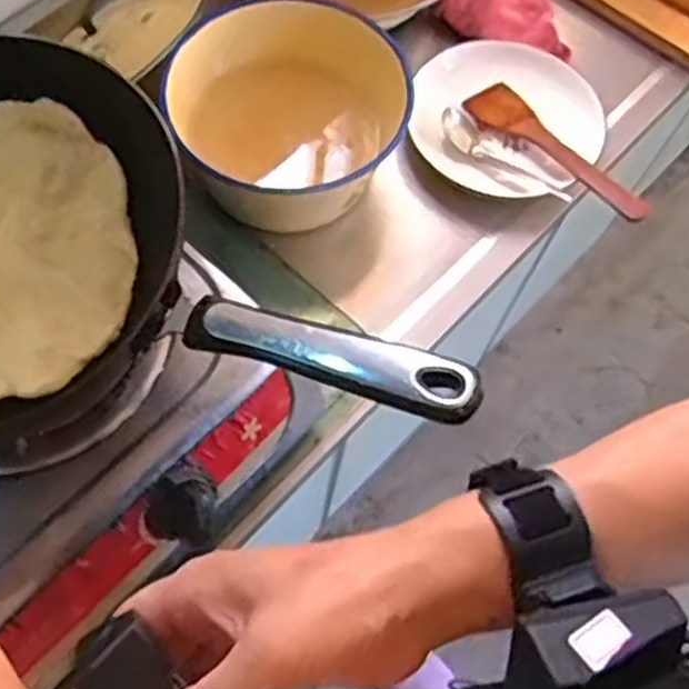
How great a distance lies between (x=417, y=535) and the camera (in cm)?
35.0

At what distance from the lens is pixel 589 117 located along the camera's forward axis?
2.868 ft

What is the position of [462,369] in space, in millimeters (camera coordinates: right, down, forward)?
(63, 13, 459)

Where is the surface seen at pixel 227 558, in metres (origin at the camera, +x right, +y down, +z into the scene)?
(-0.050, 0.090, 0.356)

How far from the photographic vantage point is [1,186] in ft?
2.080

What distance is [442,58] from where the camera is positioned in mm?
859

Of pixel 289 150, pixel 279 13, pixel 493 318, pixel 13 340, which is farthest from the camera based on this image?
pixel 493 318

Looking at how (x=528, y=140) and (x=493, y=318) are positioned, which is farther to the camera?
(x=493, y=318)

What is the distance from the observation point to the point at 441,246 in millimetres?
876

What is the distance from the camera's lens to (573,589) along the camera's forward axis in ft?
1.138

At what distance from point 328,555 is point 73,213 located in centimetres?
39.3

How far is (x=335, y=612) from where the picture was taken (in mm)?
325

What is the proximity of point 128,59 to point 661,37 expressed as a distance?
597mm

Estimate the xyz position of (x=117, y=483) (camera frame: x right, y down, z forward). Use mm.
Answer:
(-172, 105, 630)

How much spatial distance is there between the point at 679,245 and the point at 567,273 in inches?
11.56

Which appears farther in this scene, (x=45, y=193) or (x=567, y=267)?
(x=567, y=267)

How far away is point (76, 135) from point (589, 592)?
0.494m

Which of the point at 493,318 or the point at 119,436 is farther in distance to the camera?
the point at 493,318

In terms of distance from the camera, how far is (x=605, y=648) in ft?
1.076

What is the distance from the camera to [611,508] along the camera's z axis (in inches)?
14.32

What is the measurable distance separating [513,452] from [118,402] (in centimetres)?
126.3

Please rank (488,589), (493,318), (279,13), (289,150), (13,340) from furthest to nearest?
(493,318) > (289,150) > (279,13) > (13,340) > (488,589)

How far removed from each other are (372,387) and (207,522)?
21.4 centimetres
